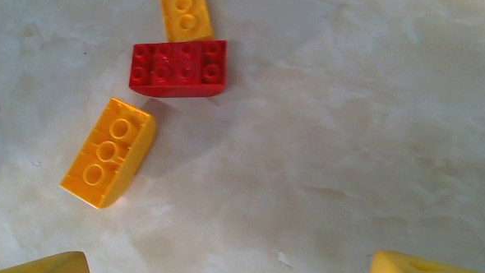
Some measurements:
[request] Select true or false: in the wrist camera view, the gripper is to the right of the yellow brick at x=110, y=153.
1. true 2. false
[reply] 1
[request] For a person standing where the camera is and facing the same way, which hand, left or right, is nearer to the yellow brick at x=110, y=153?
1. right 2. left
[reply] 2
